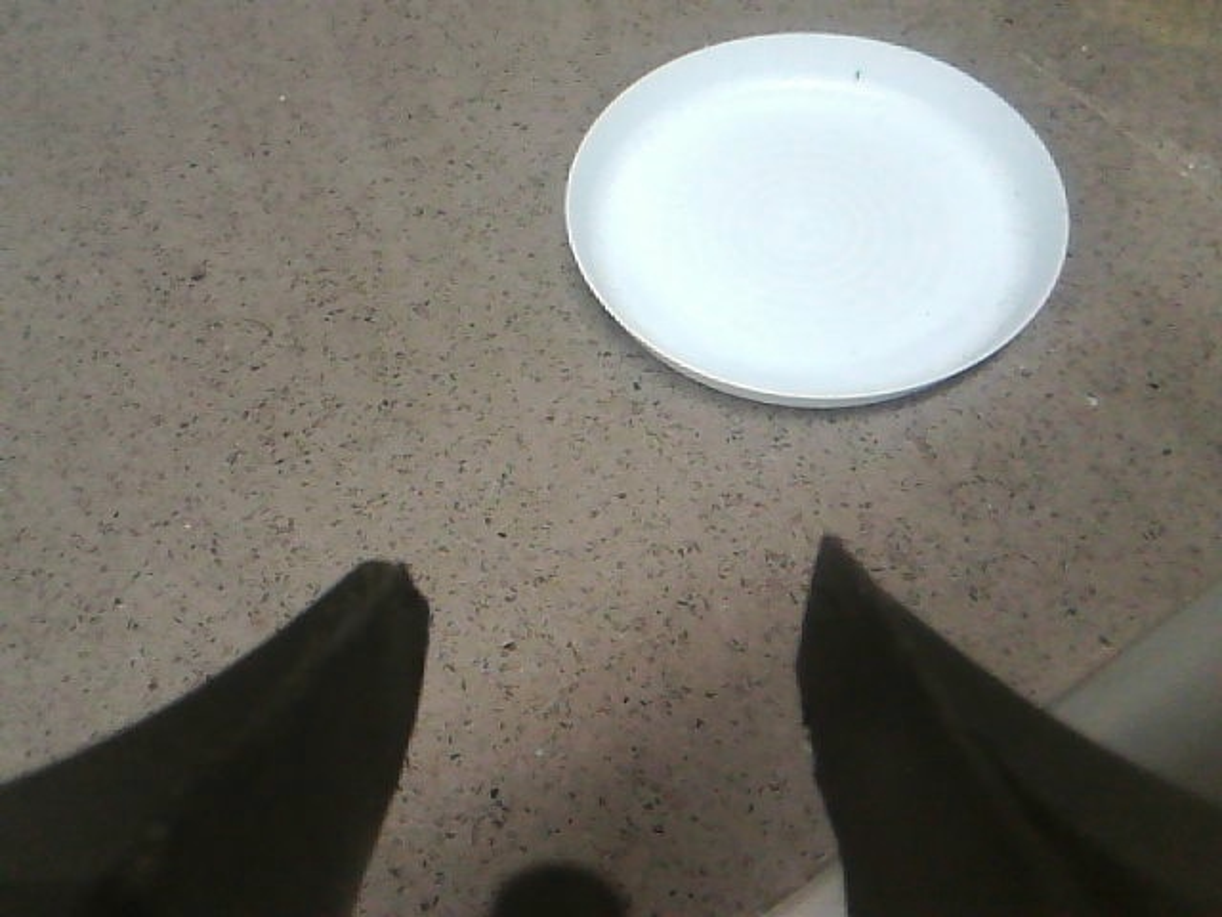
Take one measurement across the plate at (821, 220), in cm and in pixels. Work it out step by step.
Physical span ~ 18.1 cm
Edges: (568, 220), (1068, 220)
Span in pixels = 1068 - 568 = 500 px
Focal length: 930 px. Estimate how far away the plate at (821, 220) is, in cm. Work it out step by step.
Depth = focal length * physical span / span in pixels = 930 * 18.1 / 500 = 33.7 cm
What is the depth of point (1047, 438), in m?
0.314
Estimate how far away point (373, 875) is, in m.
0.254
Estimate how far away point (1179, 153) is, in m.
0.379
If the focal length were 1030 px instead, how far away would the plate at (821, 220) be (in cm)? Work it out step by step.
Depth = focal length * physical span / span in pixels = 1030 * 18.1 / 500 = 37.3 cm
